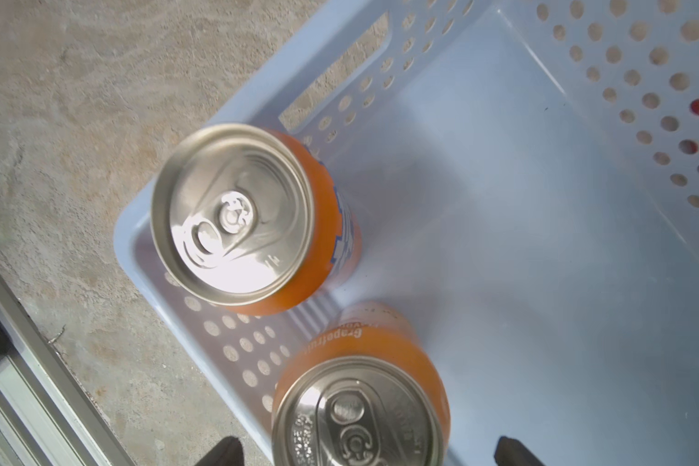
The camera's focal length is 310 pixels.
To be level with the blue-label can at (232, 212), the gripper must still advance 3.6 centimetres.
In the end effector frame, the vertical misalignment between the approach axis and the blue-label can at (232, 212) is 6.0 centimetres up.
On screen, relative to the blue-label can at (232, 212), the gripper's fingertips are lower.
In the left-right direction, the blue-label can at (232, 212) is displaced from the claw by 4.5 centimetres to the left.
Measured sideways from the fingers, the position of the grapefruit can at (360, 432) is 0.3 centimetres to the left.
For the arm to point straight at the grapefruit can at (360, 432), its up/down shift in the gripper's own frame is 0.2 centimetres up.
